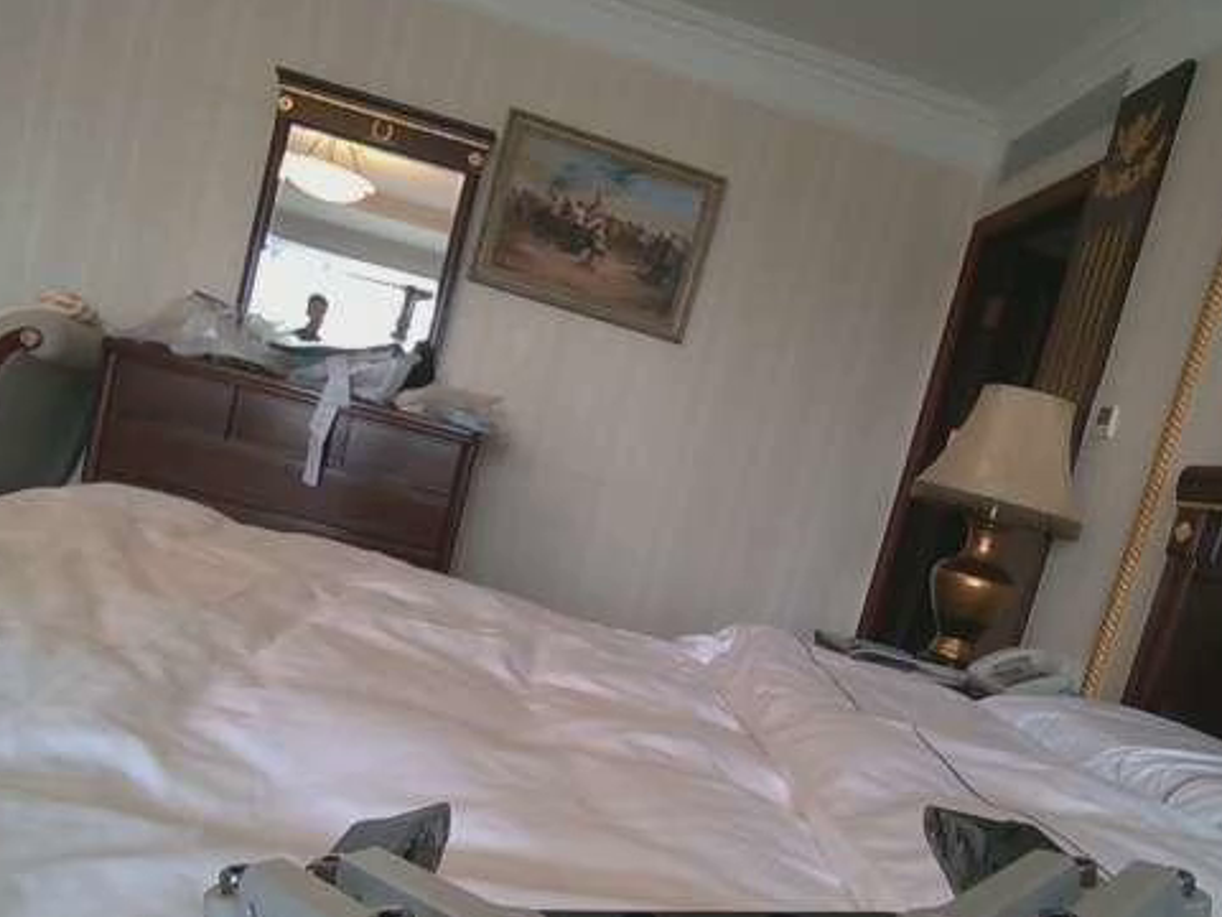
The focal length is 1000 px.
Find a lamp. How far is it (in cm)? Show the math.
Location: (999, 467)
Endpoints: (989, 385), (1000, 614)
Span in pixels = √((1000 − 989)² + (614 − 385)²) = 229 px
True span ≈ 59.2 cm
Distance = focal length × true span / span in pixels = 1000 × 59.2 / 229 = 258.5 cm
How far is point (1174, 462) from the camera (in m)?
2.285
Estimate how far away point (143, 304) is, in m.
3.507
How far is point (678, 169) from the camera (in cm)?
364.7
